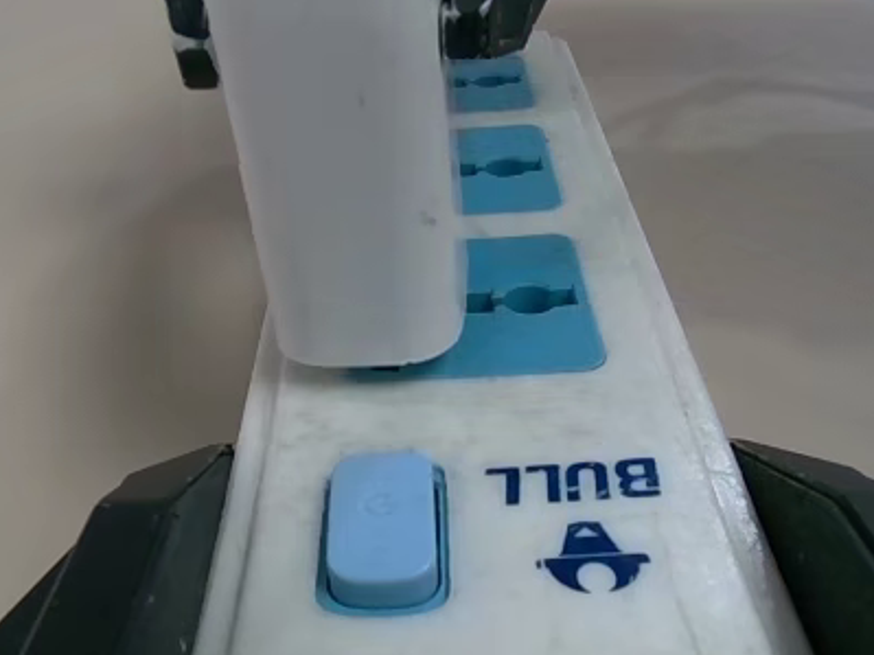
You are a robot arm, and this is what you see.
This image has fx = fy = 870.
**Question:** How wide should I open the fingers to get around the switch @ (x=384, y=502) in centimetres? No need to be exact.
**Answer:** 1

